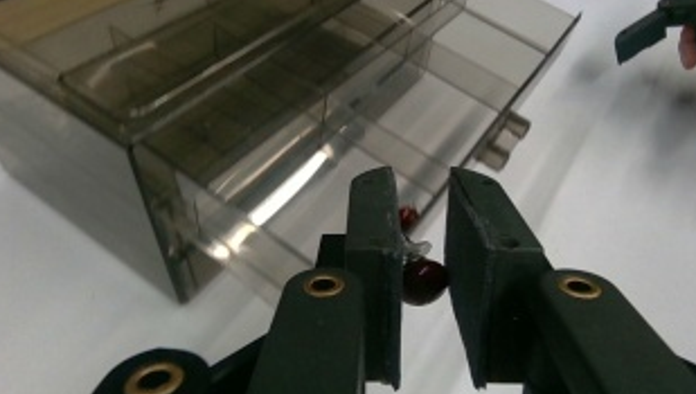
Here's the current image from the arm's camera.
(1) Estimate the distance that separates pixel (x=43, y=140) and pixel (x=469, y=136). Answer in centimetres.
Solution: 24.3 cm
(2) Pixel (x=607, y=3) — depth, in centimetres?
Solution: 47.1 cm
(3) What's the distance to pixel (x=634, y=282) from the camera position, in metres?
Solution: 0.263 m
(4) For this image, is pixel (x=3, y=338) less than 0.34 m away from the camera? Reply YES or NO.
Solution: YES
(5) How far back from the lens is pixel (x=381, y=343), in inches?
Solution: 3.2 in
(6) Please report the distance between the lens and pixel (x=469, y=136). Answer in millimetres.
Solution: 330 mm
